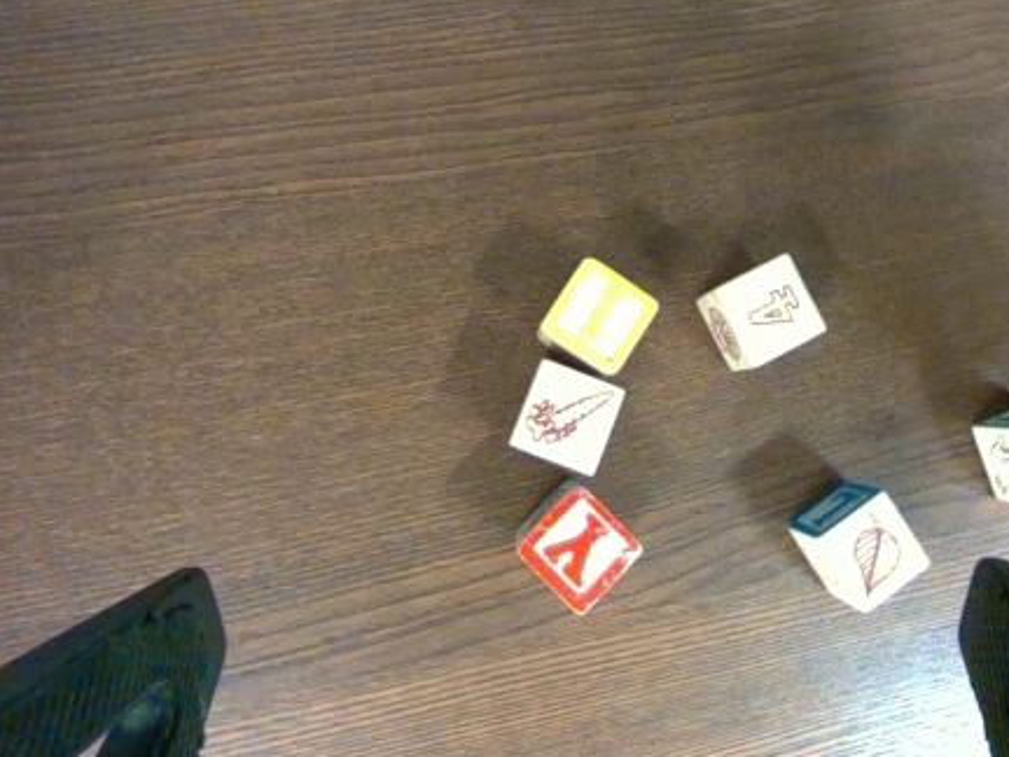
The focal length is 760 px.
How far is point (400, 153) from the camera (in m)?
0.281
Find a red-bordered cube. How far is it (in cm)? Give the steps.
Position in the image: (578, 545)
Opposite edges: (539, 509), (613, 583)
Apparent size = √((613 - 539)² + (583 - 509)²) = 105 px
Real size ≈ 3.4 cm
Distance from the camera = focal length · real size / apparent size = 760 · 3.4 / 105 = 24.6 cm
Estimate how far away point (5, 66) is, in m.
0.269
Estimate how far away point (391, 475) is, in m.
0.270
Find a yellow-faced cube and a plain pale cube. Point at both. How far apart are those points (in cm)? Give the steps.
Yellow-faced cube: pixel (599, 321), depth ≈ 25.2 cm
Plain pale cube: pixel (760, 311), depth ≈ 25.9 cm
Gap across the image ≈ 5.5 cm
Depth gap = 25.9 - 25.2 = 0.7 cm
Straight-line distance = √(gap across the image² + depth gap²) = √(5.5² + 0.7²) = 5.5 cm
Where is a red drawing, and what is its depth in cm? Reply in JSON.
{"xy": [552, 431], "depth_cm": 24.7}
